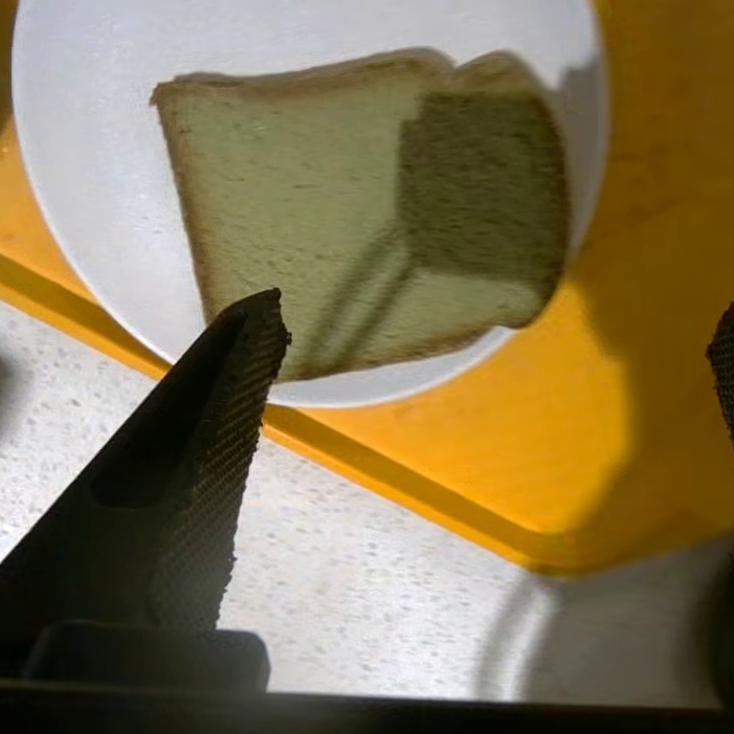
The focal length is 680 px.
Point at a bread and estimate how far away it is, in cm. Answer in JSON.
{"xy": [372, 167], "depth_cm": 23.4}
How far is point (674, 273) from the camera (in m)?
0.262
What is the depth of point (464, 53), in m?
0.227
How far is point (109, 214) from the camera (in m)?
0.247
